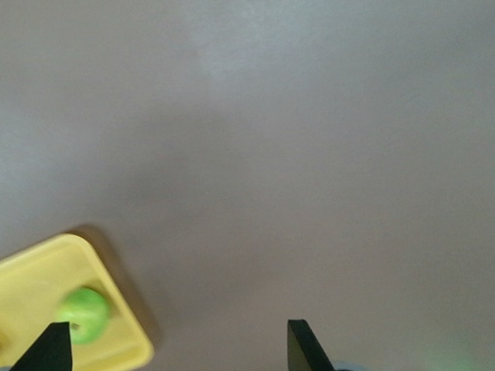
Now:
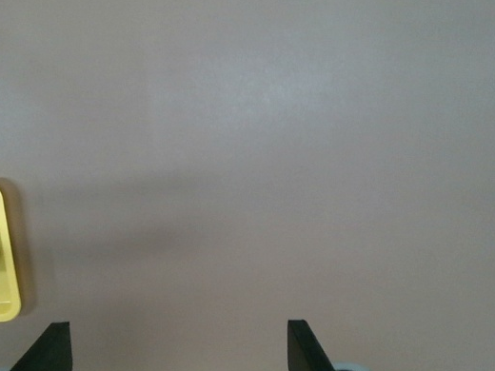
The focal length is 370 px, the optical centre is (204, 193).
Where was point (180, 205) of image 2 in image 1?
[284, 185]
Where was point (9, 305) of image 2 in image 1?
[139, 348]
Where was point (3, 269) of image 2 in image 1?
[119, 315]
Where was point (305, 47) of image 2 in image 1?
out of view
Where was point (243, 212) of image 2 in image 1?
[358, 167]
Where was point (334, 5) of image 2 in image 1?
out of view
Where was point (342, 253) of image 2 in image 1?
[489, 172]
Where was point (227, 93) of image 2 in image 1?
[299, 35]
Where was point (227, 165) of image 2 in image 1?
[323, 120]
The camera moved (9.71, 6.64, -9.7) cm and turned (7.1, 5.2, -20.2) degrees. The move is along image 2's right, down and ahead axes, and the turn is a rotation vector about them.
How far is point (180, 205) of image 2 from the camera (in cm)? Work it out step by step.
In image 1: (284, 185)
Lens distortion: small
With the camera's turn undone = (284, 185) rotated by (-7.1, -5.2, 20.2) degrees = (241, 252)
Parallax in x = 241 − 180 = 61 px
Pixels from centre = 241 − 204 = 37 px
Depth = (focal length × move right − pixels from centre × move ahead) ÷ parallax = (370 × 9.71 − 37 × (-9.7)) ÷ 61 = (3592.7 − (-358.9)) ÷ 61 = 3951.6 ÷ 61 = 64.8 cm
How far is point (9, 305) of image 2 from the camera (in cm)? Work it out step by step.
In image 1: (139, 348)
Lens distortion: small
With the camera's turn undone = (139, 348) rotated by (-7.1, -5.2, 20.2) degrees = (37, 368)
Parallax in y = 368 − 305 = 63 px
Pixels from centre = 368 − 193 = 175 px
Depth = (focal length × move down − pixels from centre × move ahead) ÷ parallax = (370 × 6.64 − 175 × (-9.7)) ÷ 63 = (2456.8 − (-1697.5)) ÷ 63 = 4154.3 ÷ 63 = 65.9 cm
